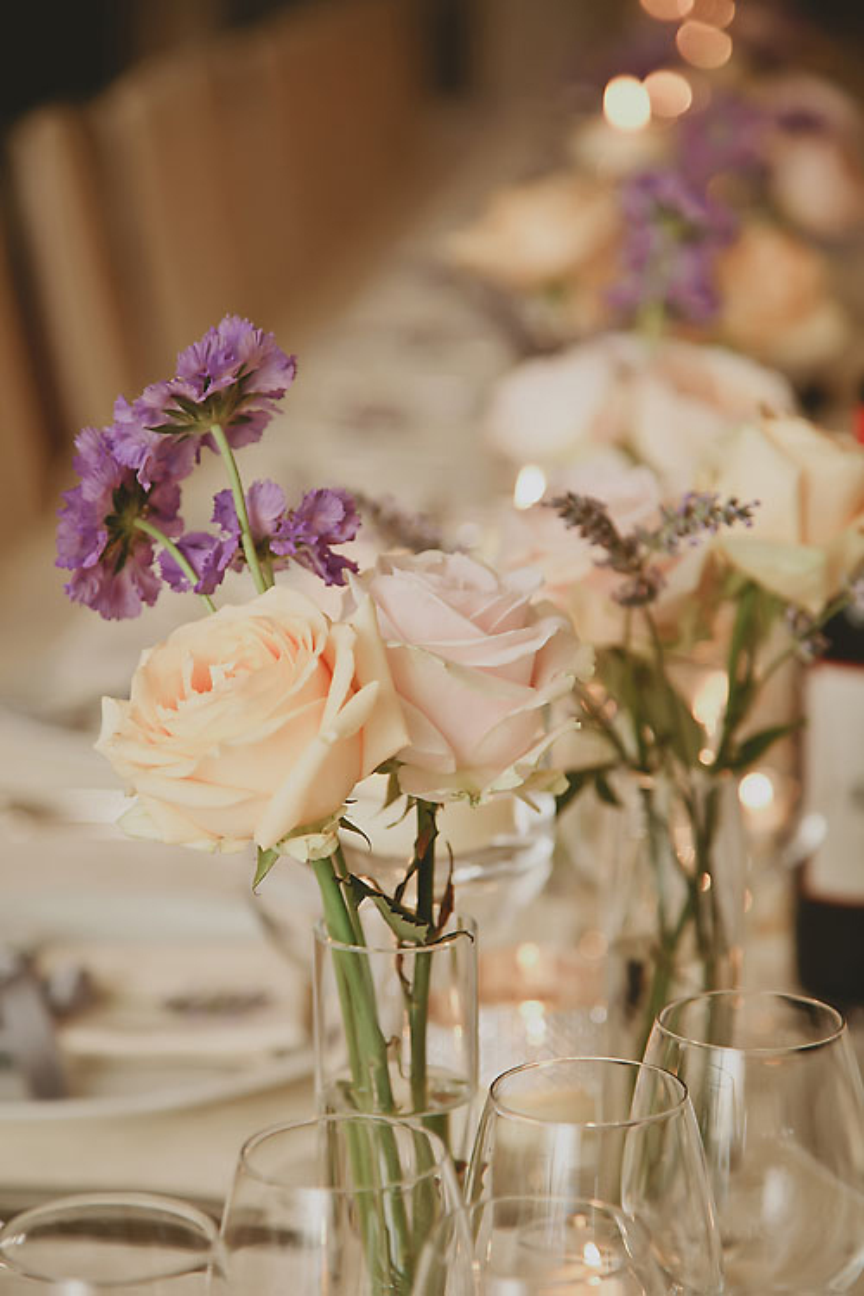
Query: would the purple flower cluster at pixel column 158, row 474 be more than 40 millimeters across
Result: Yep
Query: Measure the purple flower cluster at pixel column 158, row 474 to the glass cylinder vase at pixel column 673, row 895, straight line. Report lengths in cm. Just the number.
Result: 32.4
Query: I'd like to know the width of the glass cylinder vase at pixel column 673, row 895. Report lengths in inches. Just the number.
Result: 2.2
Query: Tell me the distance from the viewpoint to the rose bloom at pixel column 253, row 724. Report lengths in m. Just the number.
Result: 0.800
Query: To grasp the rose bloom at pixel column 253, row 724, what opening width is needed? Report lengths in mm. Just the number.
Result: 88
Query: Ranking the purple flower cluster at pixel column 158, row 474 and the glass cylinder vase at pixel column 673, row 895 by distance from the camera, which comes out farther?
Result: glass cylinder vase
